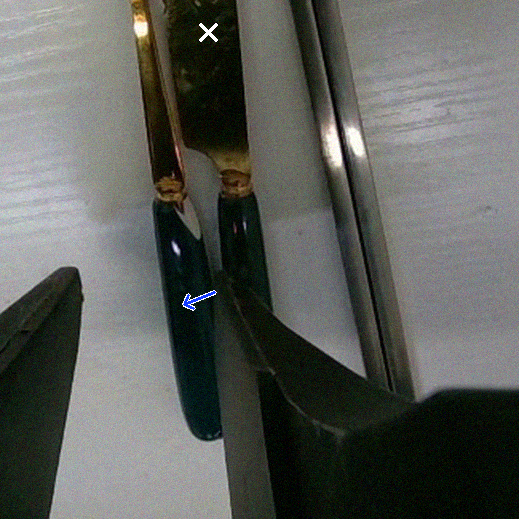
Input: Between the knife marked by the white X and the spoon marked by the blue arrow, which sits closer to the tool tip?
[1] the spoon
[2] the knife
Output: [1] the spoon
